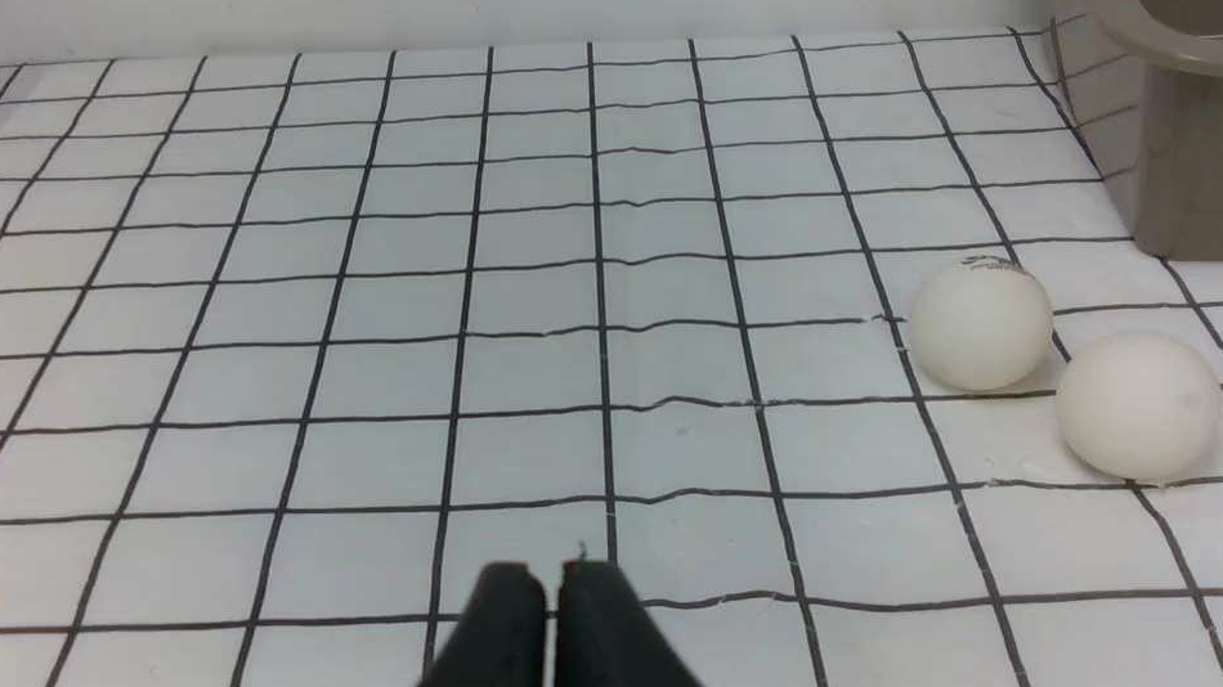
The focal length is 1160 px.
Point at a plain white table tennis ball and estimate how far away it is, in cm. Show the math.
Pixel: (1141, 399)
Endpoints: (1123, 476), (1154, 334)
Size in pixels = sqrt((1154 - 1123)**2 + (476 - 334)**2) = 145 px
Actual size ~ 3.9 cm
Distance = focal length * actual size / size in pixels = 1160 * 3.9 / 145 = 31.2 cm
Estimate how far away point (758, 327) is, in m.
0.382
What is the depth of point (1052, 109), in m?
0.476
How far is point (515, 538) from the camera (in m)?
0.318
